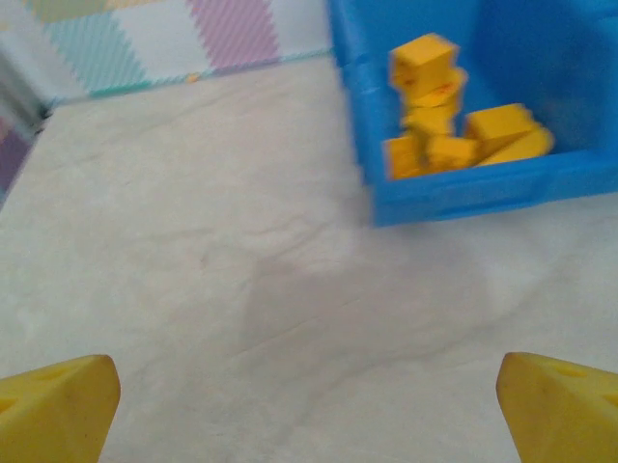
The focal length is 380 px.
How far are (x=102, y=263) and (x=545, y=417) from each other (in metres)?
0.323

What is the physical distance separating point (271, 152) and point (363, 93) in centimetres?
15.4

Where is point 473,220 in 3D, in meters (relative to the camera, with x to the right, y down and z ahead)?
(0.127, -0.009, 0.283)

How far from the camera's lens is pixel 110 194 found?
0.364 metres

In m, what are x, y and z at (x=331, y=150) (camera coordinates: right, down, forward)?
(0.026, -0.075, 0.350)

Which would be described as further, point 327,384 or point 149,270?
point 149,270

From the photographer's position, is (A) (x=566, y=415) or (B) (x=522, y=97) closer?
(A) (x=566, y=415)

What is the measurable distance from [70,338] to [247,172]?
195 millimetres

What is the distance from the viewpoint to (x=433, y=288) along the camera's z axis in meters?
0.257

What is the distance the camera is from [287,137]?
1.215 ft

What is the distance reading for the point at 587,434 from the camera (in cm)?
6.6

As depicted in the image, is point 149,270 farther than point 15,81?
No

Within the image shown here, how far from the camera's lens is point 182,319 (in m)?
0.274

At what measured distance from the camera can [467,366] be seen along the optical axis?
0.226 meters

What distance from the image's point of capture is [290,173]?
0.341 metres

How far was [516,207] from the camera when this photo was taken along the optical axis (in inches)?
10.09

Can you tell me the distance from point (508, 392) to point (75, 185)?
41.0 centimetres

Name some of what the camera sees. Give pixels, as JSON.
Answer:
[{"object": "yellow legos", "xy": [451, 137]}]
